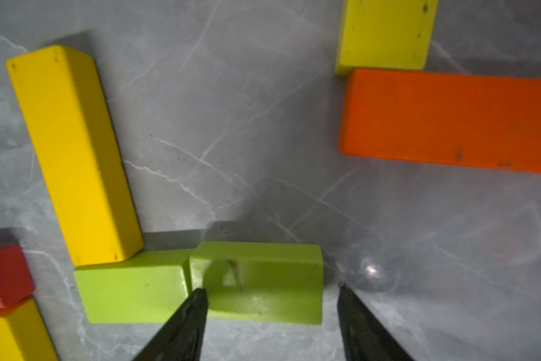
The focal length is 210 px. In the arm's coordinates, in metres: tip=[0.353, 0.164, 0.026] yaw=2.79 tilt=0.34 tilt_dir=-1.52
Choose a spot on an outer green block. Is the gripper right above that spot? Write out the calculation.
Outer green block: pixel (258, 283)
Going straight down, the gripper lands at: (264, 301)
Offset right in the picture ≈ -0.002 m
Offset up in the picture ≈ 0.011 m
Picture right, in the arm's axes = (cos(yaw), sin(yaw)) = (cos(2.79), sin(2.79)) = (-0.939, 0.344)
Picture up, in the arm's axes = (-sin(yaw), cos(yaw)) = (-0.344, -0.939)
Move = offset right * picture right + offset up * picture up = -0.002 * (-0.939, 0.344) + 0.011 * (-0.344, -0.939) = (-0.002, -0.011) m
Target = tip + move = (0.353, 0.164) + (-0.002, -0.011) = (0.351, 0.153) m
Length of the move = sqrt((-0.002)^2 + (-0.011)^2) = 0.011 m
Lined up (within 0.02 m)? 0.011 < 0.02, so yes
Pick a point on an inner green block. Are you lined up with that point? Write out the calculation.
Inner green block: pixel (133, 287)
Going straight down, the gripper lands at: (264, 301)
Offset right in the picture ≈ -0.064 m
Offset up in the picture ≈ 0.001 m
Picture right, in the arm's axes = (cos(yaw), sin(yaw)) = (cos(2.79), sin(2.79)) = (-0.939, 0.344)
Picture up, in the arm's axes = (-sin(yaw), cos(yaw)) = (-0.344, -0.939)
Move = offset right * picture right + offset up * picture up = -0.064 * (-0.939, 0.344) + 0.001 * (-0.344, -0.939) = (0.060, -0.023) m
Target = tip + move = (0.353, 0.164) + (0.060, -0.023) = (0.413, 0.141) m
Length of the move = sqrt(0.060^2 + (-0.023)^2) = 0.064 m
Lined up (within 0.02 m)? 0.064 >= 0.02, so no
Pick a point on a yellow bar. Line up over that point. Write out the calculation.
Yellow bar: pixel (72, 155)
Going straight down, the gripper lands at: (264, 301)
Offset right in the picture ≈ -0.087 m
Offset up in the picture ≈ 0.061 m
Picture right, in the arm's axes = (cos(yaw), sin(yaw)) = (cos(2.79), sin(2.79)) = (-0.939, 0.344)
Picture up, in the arm's axes = (-sin(yaw), cos(yaw)) = (-0.344, -0.939)
Move = offset right * picture right + offset up * picture up = -0.087 * (-0.939, 0.344) + 0.061 * (-0.344, -0.939) = (0.061, -0.087) m
Target = tip + move = (0.353, 0.164) + (0.061, -0.087) = (0.414, 0.077) m
Length of the move = sqrt(0.061^2 + (-0.087)^2) = 0.106 m
Already lined up (within 0.02 m)? 0.106 >= 0.02, so no
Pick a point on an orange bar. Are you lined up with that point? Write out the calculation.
Orange bar: pixel (442, 119)
Going straight down, the gripper lands at: (264, 301)
Offset right in the picture ≈ 0.064 m
Offset up in the picture ≈ 0.075 m
Picture right, in the arm's axes = (cos(yaw), sin(yaw)) = (cos(2.79), sin(2.79)) = (-0.939, 0.344)
Picture up, in the arm's axes = (-sin(yaw), cos(yaw)) = (-0.344, -0.939)
Move = offset right * picture right + offset up * picture up = 0.064 * (-0.939, 0.344) + 0.075 * (-0.344, -0.939) = (-0.086, -0.048) m
Target = tip + move = (0.353, 0.164) + (-0.086, -0.048) = (0.267, 0.116) m
Length of the move = sqrt((-0.086)^2 + (-0.048)^2) = 0.098 m
Lined up (within 0.02 m)? 0.098 >= 0.02, so no
